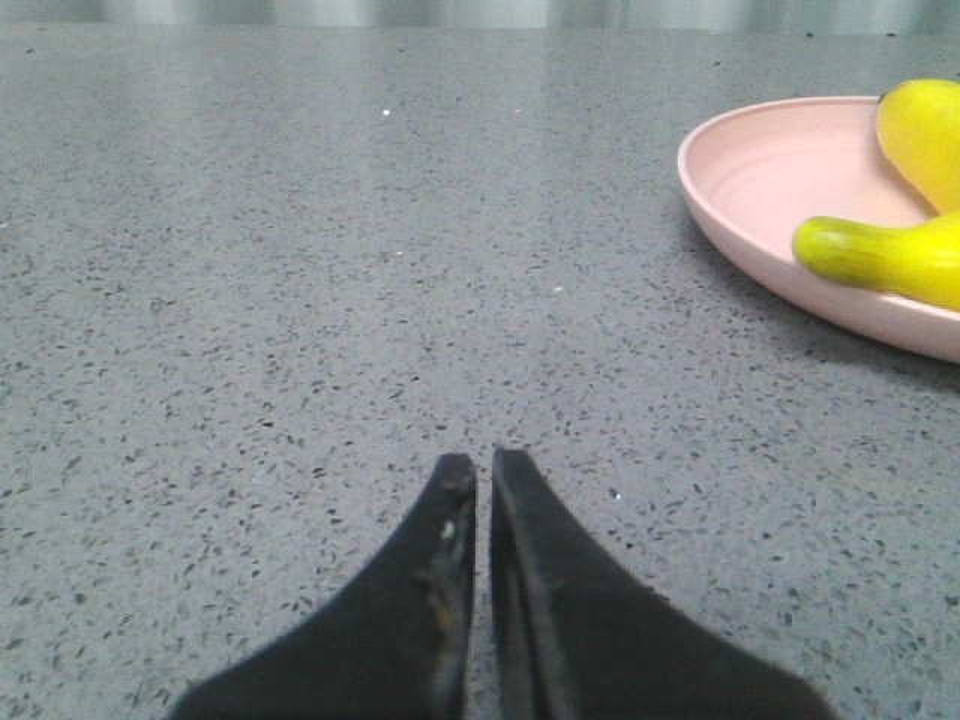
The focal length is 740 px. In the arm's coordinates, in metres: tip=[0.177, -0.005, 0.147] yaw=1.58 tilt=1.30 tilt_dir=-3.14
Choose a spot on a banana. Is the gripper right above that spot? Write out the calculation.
Banana: at (918, 113)
Where the gripper would land: (464, 682)
Offset right in the image ≈ 0.175 m
Offset up in the image ≈ 0.215 m
Image right, in the arm's axes = (cos(yaw), sin(yaw)) = (cos(1.58), sin(1.58)) = (-0.009, 1.000)
Image up, in the arm's axes = (-sin(yaw), cos(yaw)) = (-1.000, -0.009)
Move = offset right · image right + offset up · image up = 0.175 · (-0.009, 1.000) + 0.215 · (-1.000, -0.009) = (-0.217, 0.173) m
Target = tip + move = (0.177, -0.005) + (-0.217, 0.173) = (-0.040, 0.168) m
Length of the move = √((-0.217)² + 0.173²) = 0.278 m
Lined up (within 0.02 m)? 0.278 ≥ 0.02, so no
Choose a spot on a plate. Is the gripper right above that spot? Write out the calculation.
Plate: at (768, 165)
Where the gripper would land: (464, 682)
Offset right in the image ≈ 0.130 m
Offset up in the image ≈ 0.234 m
Image right, in the arm's axes = (cos(yaw), sin(yaw)) = (cos(1.58), sin(1.58)) = (-0.009, 1.000)
Image up, in the arm's axes = (-sin(yaw), cos(yaw)) = (-1.000, -0.009)
Move = offset right · image right + offset up · image up = 0.130 · (-0.009, 1.000) + 0.234 · (-1.000, -0.009) = (-0.235, 0.128) m
Target = tip + move = (0.177, -0.005) + (-0.235, 0.128) = (-0.058, 0.123) m
Length of the move = √((-0.235)² + 0.128²) = 0.268 m
Lined up (within 0.02 m)? 0.268 ≥ 0.02, so no
